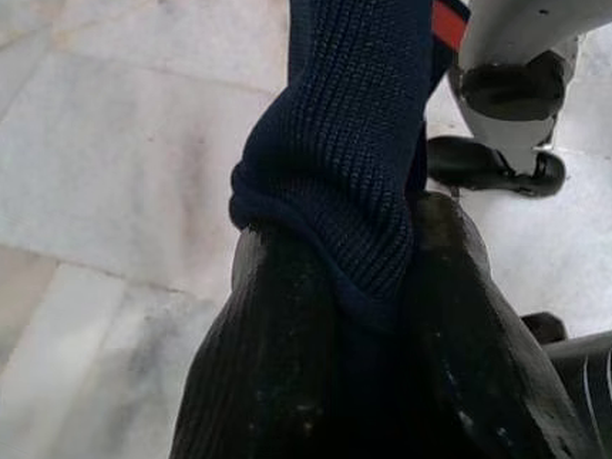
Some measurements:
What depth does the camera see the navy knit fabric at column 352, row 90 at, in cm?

Seen from the camera, the navy knit fabric at column 352, row 90 lies at a depth of 7.2 cm.

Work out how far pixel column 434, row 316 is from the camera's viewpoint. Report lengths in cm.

The depth at pixel column 434, row 316 is 6.2 cm.

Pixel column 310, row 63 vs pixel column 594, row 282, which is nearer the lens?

Between pixel column 310, row 63 and pixel column 594, row 282, the one closer to the camera is pixel column 310, row 63.

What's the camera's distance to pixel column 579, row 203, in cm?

Seen from the camera, pixel column 579, row 203 lies at a depth of 75.8 cm.

